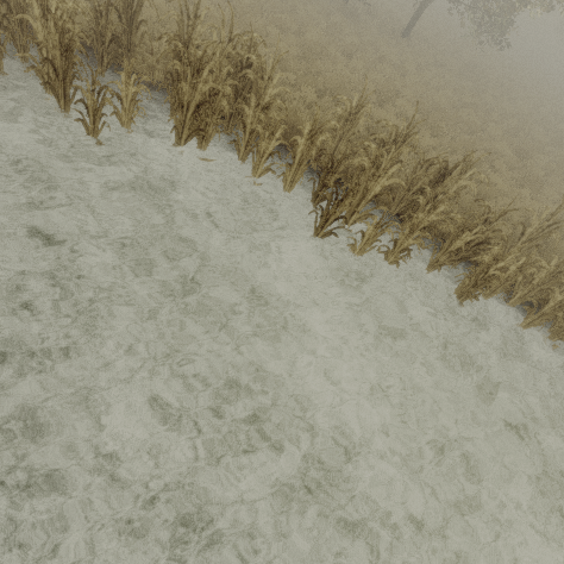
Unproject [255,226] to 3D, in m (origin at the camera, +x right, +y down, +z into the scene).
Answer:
(-0.50, -0.97, 6.92)

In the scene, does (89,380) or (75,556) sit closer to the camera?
(75,556)

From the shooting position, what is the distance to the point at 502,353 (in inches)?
283

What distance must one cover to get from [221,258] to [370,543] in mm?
4316

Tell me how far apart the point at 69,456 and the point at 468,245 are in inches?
279

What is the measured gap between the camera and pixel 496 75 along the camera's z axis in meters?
28.1

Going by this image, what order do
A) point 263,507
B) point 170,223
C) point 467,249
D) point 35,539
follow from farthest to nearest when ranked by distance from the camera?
1. point 467,249
2. point 170,223
3. point 263,507
4. point 35,539

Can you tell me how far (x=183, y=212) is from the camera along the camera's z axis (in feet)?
21.1

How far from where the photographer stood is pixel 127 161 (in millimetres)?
6723

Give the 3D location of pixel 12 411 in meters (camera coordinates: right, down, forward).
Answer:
(-2.65, 1.27, 3.52)

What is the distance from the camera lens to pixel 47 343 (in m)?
4.09

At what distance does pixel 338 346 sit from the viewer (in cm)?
584

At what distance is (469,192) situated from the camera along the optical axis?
1065 cm

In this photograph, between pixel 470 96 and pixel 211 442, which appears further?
pixel 470 96

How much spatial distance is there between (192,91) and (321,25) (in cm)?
1327

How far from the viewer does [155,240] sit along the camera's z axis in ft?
18.9

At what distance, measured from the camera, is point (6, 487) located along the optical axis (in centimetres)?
311

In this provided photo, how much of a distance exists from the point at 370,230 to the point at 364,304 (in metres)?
1.28

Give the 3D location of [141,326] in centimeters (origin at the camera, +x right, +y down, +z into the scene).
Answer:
(-179, 58, 471)

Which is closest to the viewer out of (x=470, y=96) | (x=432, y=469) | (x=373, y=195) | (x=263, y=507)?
(x=263, y=507)

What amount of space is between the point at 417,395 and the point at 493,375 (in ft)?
6.12

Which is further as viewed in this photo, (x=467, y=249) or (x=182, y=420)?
(x=467, y=249)

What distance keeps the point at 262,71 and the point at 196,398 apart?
241 inches
